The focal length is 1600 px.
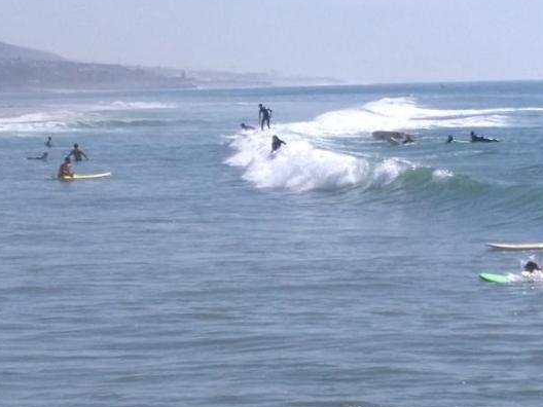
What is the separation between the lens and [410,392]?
14204 millimetres

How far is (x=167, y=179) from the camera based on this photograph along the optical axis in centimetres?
4437

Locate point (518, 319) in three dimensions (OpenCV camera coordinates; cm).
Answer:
(284, 133, 1830)

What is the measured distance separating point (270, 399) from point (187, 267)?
364 inches

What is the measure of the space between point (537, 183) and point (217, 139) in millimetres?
31292

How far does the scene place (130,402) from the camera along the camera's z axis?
1374 centimetres

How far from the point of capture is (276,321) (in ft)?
59.1

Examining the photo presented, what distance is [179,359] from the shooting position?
15.7m

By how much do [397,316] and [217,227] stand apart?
1142cm

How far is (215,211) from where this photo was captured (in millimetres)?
33599

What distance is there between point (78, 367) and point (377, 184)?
82.9 feet

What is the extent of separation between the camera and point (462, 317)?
18506 millimetres

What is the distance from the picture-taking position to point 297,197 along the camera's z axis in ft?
125

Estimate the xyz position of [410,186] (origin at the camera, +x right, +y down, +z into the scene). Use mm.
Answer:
(3374, -409, 38695)

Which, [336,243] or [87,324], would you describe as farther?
[336,243]

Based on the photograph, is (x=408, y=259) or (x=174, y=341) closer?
(x=174, y=341)

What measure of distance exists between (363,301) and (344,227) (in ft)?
34.1

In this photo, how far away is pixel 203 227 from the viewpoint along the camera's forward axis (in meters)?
29.7

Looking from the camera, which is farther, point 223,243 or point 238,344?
point 223,243

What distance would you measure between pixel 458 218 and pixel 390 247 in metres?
6.15

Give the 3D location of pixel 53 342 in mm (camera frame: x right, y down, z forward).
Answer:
(-2278, 1460, 16715)
